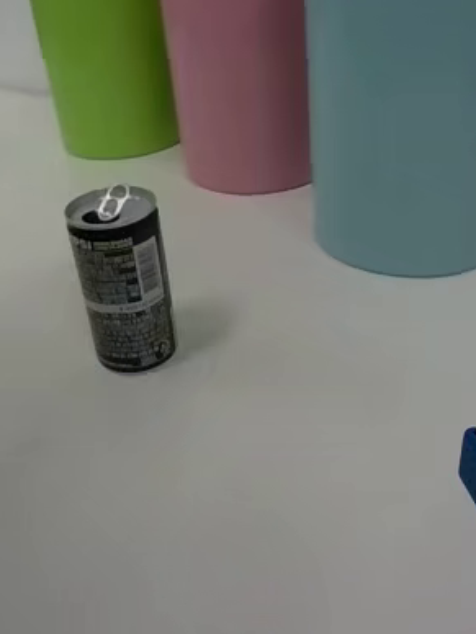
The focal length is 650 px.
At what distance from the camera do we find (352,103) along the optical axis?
0.410m

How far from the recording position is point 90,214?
356mm

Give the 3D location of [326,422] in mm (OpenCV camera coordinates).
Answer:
(47, 56, 353)

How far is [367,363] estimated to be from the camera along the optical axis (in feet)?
1.281

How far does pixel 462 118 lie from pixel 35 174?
0.464 meters

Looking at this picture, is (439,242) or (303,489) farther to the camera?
(439,242)

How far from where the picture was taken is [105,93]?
0.659 metres

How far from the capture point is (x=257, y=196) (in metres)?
0.595

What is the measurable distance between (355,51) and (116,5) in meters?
0.325

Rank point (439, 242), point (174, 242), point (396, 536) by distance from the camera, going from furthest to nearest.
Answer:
point (174, 242)
point (439, 242)
point (396, 536)

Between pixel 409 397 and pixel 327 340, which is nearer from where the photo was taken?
pixel 409 397

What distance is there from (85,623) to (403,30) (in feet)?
1.139

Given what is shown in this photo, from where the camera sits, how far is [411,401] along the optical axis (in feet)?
1.186

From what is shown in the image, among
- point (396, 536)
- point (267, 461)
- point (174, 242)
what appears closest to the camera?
point (396, 536)

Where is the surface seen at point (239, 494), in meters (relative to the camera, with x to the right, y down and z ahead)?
(0.001, 0.085, 0.317)

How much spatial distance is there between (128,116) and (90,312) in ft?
1.208

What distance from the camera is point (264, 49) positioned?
522mm

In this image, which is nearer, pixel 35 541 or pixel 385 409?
pixel 35 541

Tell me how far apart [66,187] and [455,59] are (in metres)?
0.411

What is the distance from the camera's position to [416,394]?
0.366 meters

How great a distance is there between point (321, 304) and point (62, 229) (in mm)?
256

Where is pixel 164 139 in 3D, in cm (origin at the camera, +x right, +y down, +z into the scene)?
(-8.3, -20.0, 71.1)

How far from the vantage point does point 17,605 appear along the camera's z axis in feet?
0.908
